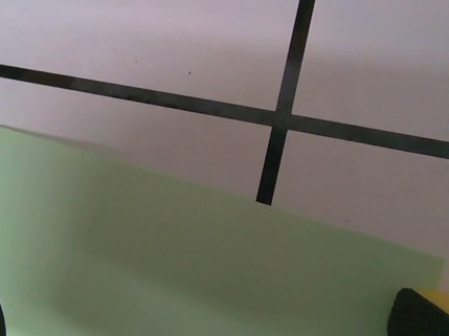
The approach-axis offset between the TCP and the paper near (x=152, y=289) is 0.014 meters.
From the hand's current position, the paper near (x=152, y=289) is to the left.
